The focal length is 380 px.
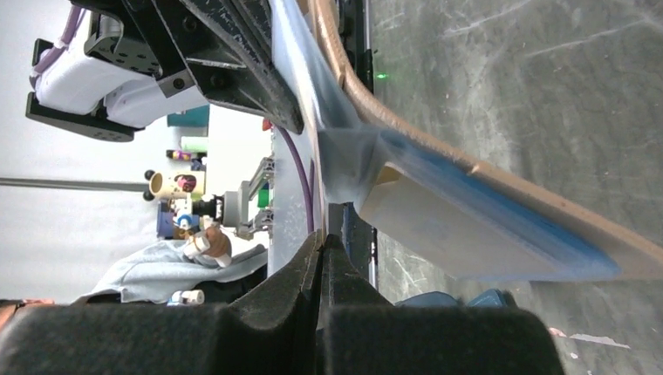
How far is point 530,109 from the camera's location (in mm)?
196

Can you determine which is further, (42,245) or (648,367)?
(42,245)

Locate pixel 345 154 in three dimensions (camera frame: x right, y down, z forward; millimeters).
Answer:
(4, -10, 112)

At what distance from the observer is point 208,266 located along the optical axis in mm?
1200

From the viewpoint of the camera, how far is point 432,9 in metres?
0.293

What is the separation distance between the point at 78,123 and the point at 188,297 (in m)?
0.772

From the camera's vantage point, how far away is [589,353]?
0.514 ft

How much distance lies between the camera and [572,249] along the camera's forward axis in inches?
3.55

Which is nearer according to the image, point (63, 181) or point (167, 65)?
point (167, 65)

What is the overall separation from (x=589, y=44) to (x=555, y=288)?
0.368ft

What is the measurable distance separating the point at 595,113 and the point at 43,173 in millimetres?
3110

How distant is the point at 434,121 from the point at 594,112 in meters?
0.126

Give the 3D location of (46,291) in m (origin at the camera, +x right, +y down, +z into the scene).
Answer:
(-1.810, 0.663, 2.408)

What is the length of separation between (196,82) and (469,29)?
176mm

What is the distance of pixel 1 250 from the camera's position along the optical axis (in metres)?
2.407

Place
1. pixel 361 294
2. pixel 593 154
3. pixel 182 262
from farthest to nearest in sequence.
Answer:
pixel 182 262 → pixel 593 154 → pixel 361 294

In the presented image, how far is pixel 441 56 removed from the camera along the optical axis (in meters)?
0.277

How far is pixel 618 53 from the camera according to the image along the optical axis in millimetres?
154

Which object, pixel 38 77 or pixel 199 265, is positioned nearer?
pixel 38 77

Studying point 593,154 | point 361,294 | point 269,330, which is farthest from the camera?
point 593,154

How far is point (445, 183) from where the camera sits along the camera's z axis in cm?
9.8

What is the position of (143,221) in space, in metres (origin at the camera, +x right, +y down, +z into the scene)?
(-1.281, 0.236, 2.594)

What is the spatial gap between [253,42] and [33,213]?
301.6cm
